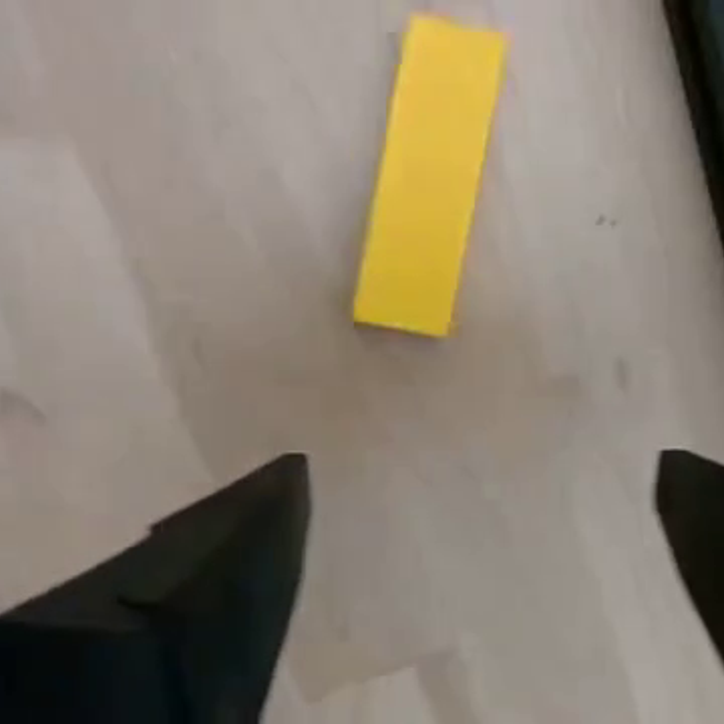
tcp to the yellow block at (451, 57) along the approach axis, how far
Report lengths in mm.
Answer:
81 millimetres
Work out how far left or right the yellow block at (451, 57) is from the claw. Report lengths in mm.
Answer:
3 millimetres to the left
